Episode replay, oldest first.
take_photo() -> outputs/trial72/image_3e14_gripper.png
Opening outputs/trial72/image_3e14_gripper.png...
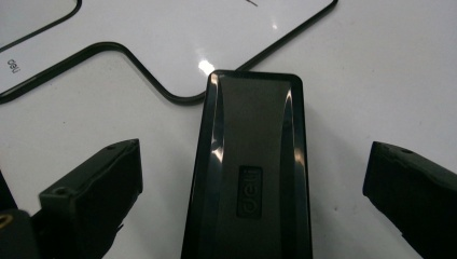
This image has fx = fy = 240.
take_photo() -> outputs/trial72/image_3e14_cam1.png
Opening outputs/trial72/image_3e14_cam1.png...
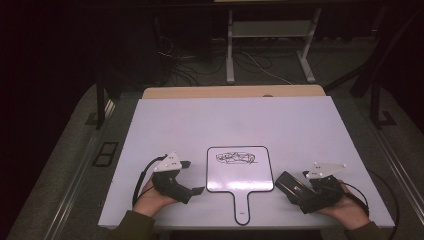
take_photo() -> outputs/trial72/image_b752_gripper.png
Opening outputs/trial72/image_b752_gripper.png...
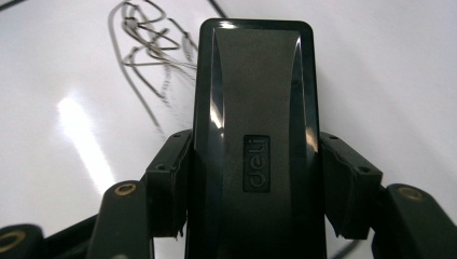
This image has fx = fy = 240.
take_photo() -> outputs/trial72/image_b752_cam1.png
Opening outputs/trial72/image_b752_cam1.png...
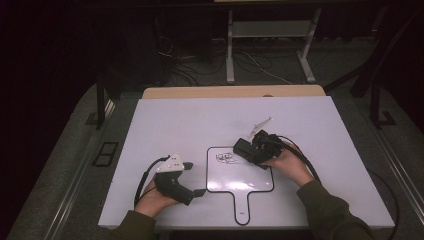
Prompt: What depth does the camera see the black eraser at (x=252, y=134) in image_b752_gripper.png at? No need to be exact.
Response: Approximately 8cm.

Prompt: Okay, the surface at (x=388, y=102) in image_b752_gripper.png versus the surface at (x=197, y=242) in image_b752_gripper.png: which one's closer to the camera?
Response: The surface at (x=197, y=242) in image_b752_gripper.png, by the look of it.

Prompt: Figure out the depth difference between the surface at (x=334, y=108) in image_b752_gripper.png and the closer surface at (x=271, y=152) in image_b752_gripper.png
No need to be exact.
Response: Something like 5cm.

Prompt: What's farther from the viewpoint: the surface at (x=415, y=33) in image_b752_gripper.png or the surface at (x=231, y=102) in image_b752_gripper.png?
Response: the surface at (x=415, y=33) in image_b752_gripper.png

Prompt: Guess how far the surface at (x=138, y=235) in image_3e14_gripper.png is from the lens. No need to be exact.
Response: 11cm.

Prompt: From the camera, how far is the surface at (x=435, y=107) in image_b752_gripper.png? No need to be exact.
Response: Estimated at 13cm.

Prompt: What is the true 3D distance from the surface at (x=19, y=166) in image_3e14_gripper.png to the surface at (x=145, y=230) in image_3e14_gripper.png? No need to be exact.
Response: ~8cm

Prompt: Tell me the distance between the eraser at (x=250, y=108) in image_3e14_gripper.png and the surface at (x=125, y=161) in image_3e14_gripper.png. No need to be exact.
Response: 6cm or so.

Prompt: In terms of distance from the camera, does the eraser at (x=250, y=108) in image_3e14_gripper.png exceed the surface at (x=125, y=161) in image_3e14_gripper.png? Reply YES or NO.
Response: YES

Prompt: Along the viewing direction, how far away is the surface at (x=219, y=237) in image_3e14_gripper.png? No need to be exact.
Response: The surface at (x=219, y=237) in image_3e14_gripper.png sits about 9cm away.

